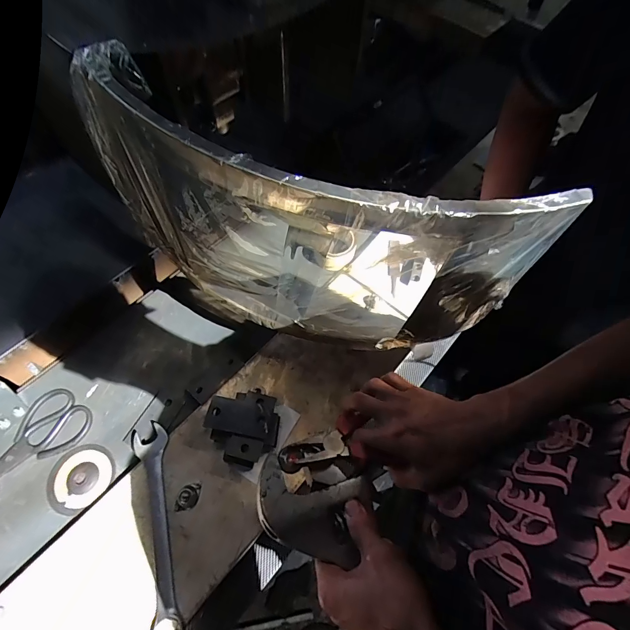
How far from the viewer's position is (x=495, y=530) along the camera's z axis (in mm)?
286

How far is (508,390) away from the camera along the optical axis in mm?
364

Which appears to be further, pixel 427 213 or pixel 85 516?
pixel 85 516

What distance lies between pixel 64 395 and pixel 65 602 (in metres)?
0.295

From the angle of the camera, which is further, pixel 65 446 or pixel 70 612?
pixel 65 446

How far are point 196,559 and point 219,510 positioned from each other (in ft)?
0.210

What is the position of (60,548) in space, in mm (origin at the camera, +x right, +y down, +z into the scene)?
(-365, 334, 512)

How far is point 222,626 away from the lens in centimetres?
107.9

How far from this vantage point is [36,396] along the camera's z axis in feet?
1.990

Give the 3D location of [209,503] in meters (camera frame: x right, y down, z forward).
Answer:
(-0.158, 0.282, 0.535)

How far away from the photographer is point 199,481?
1.795 feet

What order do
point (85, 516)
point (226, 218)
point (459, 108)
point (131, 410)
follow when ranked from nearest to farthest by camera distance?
1. point (226, 218)
2. point (85, 516)
3. point (131, 410)
4. point (459, 108)

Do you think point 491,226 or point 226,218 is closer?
point 491,226

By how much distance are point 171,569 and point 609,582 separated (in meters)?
0.507

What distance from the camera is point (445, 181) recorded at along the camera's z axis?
2.946 ft

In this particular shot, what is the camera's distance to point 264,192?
0.321 m

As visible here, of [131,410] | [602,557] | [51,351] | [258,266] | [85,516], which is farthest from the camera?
[51,351]

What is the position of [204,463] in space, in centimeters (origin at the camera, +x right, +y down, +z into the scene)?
(-17.4, 23.3, 56.0)

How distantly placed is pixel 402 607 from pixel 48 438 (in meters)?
0.586

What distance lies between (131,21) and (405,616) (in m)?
0.778

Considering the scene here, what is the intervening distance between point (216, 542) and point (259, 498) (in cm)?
24.8

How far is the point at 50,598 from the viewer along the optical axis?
481mm

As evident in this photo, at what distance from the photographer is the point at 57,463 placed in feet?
1.854
